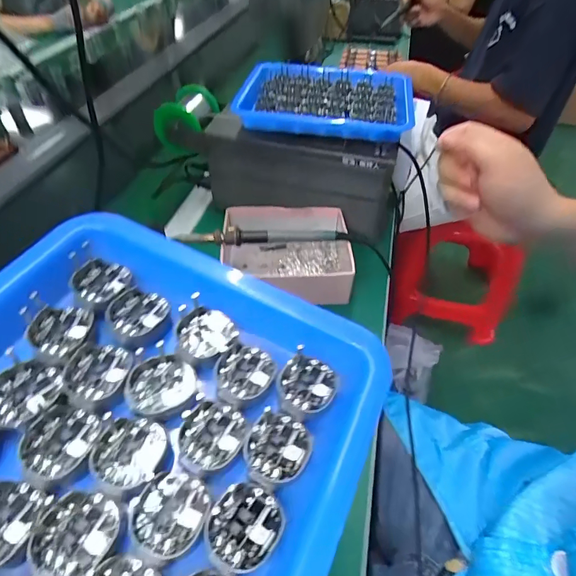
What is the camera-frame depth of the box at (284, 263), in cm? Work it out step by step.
Edges: (219, 257), (354, 257)
Physical size across the line of sight ≈ 18.0 cm
Size in the image = 354 - 219 = 135 px
Focal length ≈ 400 px
Distance = focal length * physical size / size in the image = 400 * 18.0 / 135 = 53.3 cm
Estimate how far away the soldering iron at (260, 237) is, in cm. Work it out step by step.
Edges: (185, 234), (348, 239)
Physical size across the line of sight ≈ 20.7 cm
Size in the image = sqrt((348 - 185)^2 + (239 - 234)^2) = 163 px
Distance = focal length * physical size / size in the image = 400 * 20.7 / 163 = 50.8 cm
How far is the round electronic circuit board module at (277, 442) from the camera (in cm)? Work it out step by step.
Edges: (269, 408), (269, 485)
Physical size across the line of sight ≈ 3.1 cm
Size in the image = 485 - 408 = 77 px
Distance = focal length * physical size / size in the image = 400 * 3.1 / 77 = 16.1 cm
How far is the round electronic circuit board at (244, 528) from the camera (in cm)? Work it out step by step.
Edges: (243, 481), (243, 574)
Physical size across the line of sight ≈ 3.4 cm
Size in the image = 574 - 481 = 93 px
Distance = focal length * physical size / size in the image = 400 * 3.4 / 93 = 14.6 cm
